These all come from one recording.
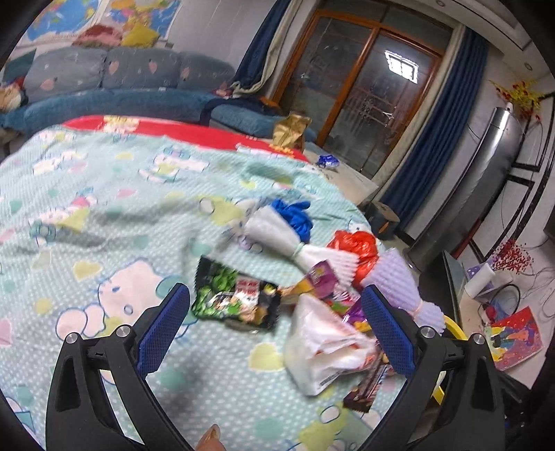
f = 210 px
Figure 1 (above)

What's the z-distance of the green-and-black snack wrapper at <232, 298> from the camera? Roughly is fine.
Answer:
17 centimeters
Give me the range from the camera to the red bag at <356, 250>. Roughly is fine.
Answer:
26 centimeters
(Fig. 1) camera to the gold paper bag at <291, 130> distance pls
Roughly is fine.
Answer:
99 centimeters
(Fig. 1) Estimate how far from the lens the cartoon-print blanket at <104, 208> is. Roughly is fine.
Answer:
18 centimeters
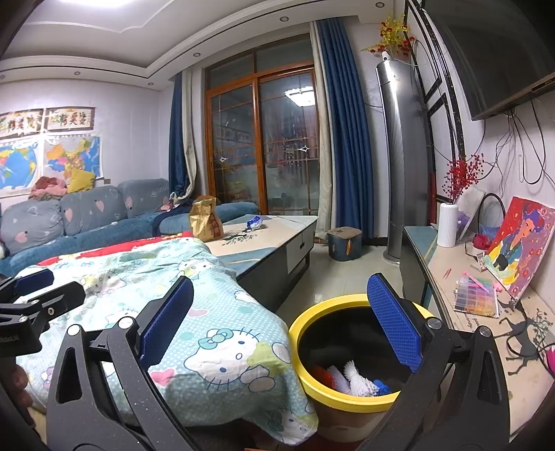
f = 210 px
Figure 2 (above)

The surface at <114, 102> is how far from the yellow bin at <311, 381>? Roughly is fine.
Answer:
392 centimeters
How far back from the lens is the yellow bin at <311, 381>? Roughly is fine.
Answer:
21 centimeters
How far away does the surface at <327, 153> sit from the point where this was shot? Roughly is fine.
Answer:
199 centimeters
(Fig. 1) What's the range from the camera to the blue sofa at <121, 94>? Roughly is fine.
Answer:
117 centimeters
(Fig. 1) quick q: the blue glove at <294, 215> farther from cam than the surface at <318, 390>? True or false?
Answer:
true
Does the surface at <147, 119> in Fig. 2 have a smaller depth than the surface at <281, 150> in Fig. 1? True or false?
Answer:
false
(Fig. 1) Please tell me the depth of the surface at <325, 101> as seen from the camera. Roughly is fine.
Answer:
221 centimeters
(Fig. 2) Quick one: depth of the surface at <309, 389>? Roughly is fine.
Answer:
20 centimeters
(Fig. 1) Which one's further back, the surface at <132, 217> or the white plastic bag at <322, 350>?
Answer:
the surface at <132, 217>
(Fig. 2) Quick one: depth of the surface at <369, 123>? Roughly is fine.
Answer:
185 centimeters
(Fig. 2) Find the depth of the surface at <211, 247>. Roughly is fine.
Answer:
110 centimeters
